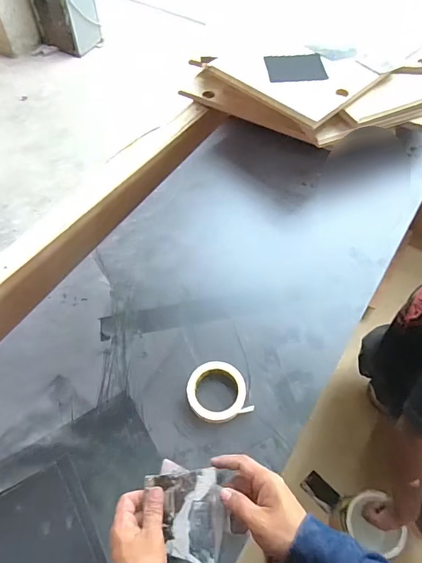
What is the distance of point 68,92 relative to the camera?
220.9 cm

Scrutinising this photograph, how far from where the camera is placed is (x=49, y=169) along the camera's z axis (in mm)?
2052

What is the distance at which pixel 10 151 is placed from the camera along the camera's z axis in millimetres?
2072

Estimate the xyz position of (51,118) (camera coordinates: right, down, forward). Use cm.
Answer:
(-77.2, -79.0, 196.1)

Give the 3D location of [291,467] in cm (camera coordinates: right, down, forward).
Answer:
(27.5, 63.2, 137.6)

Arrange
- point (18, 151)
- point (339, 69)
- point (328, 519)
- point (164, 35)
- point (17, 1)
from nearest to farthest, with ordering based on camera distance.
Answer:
point (339, 69), point (328, 519), point (18, 151), point (17, 1), point (164, 35)

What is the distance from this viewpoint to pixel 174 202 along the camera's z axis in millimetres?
933

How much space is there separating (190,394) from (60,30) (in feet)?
8.024

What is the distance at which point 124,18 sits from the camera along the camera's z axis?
2424 millimetres

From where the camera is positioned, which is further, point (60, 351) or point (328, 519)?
point (328, 519)

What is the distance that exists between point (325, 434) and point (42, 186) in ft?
5.590

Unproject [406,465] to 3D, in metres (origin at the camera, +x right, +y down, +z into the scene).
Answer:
(0.458, 0.430, 0.949)

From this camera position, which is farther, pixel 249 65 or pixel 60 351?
pixel 249 65

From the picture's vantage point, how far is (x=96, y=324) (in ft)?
2.572

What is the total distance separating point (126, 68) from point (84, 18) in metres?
0.335

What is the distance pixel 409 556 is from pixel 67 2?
2902 mm

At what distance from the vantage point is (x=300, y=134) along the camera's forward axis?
37.20 inches

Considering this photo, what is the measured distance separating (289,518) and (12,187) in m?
1.969

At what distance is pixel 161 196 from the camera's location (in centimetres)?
93.4

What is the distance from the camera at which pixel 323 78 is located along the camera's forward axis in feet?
3.018

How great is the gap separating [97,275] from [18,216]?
4.308 feet

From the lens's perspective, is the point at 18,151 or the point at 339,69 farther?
the point at 18,151

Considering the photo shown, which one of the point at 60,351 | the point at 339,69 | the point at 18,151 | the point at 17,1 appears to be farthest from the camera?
the point at 17,1
